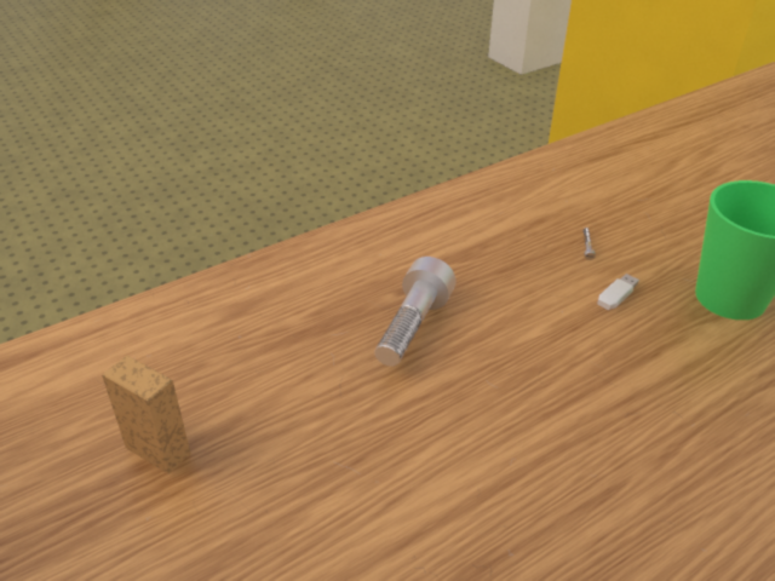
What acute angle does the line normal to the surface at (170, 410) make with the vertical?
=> about 90 deg
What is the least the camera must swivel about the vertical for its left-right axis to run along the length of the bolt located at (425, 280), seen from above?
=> about 68 deg
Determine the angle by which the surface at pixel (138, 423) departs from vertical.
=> about 0 deg
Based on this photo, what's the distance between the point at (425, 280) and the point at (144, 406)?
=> about 23.3 centimetres
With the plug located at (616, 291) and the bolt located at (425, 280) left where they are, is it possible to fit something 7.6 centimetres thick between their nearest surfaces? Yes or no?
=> yes
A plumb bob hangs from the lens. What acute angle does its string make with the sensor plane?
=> about 40 deg
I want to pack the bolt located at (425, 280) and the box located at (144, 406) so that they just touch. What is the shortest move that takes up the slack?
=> about 13.9 centimetres
